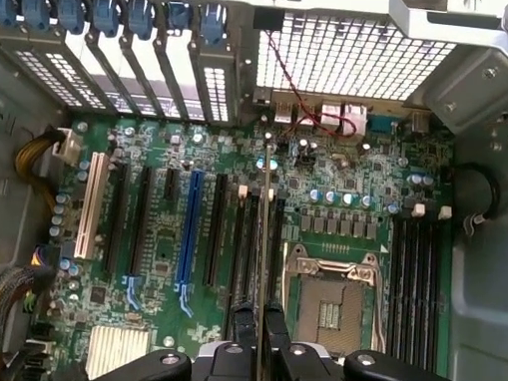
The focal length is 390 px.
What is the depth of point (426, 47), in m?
0.215
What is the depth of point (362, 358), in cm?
10.3
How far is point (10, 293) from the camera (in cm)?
23.4
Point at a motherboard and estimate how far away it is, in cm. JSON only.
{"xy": [157, 233], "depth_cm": 31.8}
